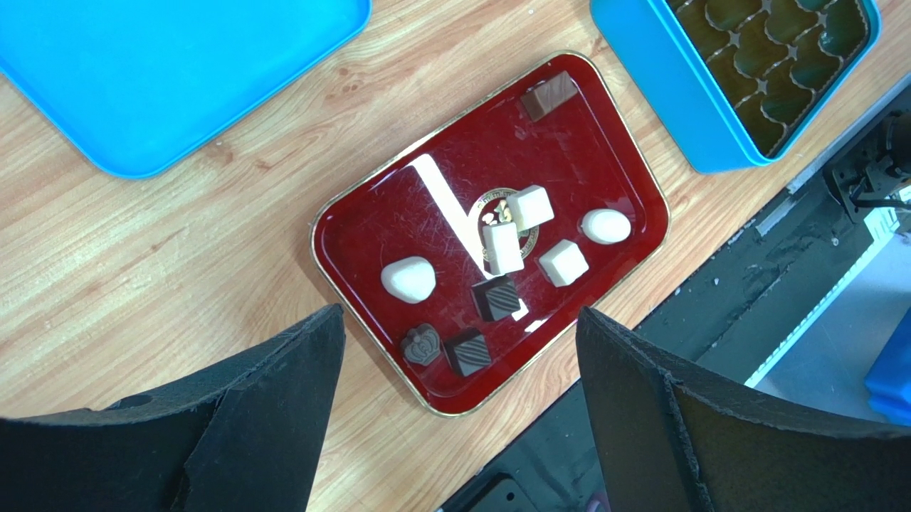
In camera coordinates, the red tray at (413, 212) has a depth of thirty-one centimetres.
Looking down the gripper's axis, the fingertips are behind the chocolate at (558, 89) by twenty-two centimetres.
